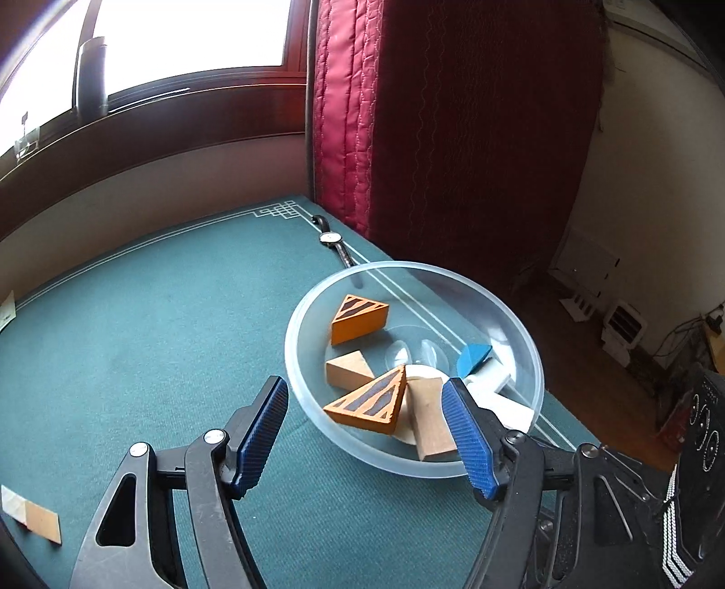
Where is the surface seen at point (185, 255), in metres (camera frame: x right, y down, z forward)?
(-0.250, -0.072, 0.333)

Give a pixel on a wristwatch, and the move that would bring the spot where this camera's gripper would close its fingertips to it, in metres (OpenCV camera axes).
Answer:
(333, 240), offset (-0.040, -0.127, 0.248)

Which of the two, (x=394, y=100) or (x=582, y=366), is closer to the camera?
(x=394, y=100)

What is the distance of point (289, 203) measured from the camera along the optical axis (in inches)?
18.96

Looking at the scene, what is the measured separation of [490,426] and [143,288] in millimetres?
380

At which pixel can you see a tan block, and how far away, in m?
(431,422), 0.167 m

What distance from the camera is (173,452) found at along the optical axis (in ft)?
0.216

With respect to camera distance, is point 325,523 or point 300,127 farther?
point 300,127

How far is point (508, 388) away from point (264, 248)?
340mm

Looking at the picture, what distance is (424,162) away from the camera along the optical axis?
14.52 inches

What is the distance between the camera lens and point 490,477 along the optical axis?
61 mm

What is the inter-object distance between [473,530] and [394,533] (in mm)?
58

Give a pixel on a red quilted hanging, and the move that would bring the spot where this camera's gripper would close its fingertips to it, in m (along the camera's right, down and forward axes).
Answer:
[453, 136], offset (0.143, -0.302, 0.232)

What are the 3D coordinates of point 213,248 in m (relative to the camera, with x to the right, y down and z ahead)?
(-0.214, -0.084, 0.352)

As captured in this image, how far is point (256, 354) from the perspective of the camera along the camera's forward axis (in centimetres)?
23.5

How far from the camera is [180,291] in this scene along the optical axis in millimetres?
280

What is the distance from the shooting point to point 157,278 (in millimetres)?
290

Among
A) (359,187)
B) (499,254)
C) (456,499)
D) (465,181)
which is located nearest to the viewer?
(456,499)

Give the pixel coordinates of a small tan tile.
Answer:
(32,512)

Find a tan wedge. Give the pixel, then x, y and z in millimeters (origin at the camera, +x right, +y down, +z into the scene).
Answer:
[347,369], at (-11, 46, 200)

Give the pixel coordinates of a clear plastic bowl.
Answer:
[408, 267]

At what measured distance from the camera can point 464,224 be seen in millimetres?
509

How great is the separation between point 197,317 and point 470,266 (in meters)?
0.574
